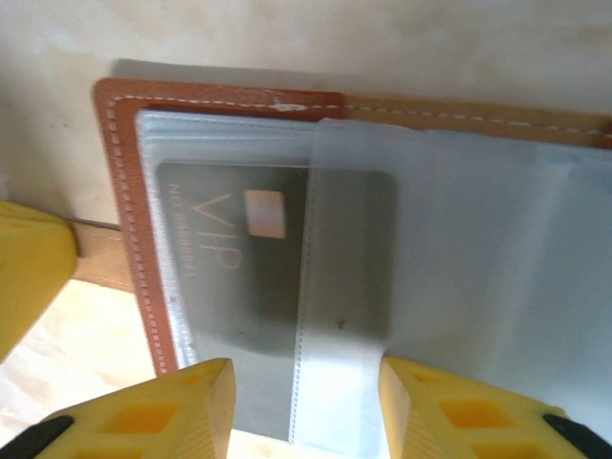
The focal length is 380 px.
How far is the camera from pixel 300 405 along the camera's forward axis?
10.8 cm

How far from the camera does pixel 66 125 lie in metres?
0.096

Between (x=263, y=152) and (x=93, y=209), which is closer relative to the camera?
(x=263, y=152)

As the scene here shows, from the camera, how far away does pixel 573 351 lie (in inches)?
3.25

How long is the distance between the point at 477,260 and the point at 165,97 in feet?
0.248

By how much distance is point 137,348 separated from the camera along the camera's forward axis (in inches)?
5.07

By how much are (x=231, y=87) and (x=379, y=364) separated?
7.4 centimetres

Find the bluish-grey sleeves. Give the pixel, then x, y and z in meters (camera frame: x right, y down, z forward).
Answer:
[459, 249], at (0.032, 0.003, 0.078)

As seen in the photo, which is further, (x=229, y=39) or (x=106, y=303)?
(x=106, y=303)

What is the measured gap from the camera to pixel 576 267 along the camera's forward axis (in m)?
0.075

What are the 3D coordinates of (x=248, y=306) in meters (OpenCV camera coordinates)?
(-0.015, 0.019, 0.096)

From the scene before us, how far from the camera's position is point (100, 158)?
9.8cm

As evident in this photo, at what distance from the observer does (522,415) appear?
0.063 meters

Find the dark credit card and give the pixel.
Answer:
(254, 262)

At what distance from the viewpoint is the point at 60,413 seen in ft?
0.215

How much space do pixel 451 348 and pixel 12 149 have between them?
128 mm

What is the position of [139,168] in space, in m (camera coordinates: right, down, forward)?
(-0.040, -0.015, 0.089)

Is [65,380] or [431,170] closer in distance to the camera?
[431,170]

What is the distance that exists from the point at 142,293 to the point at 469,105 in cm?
9.7
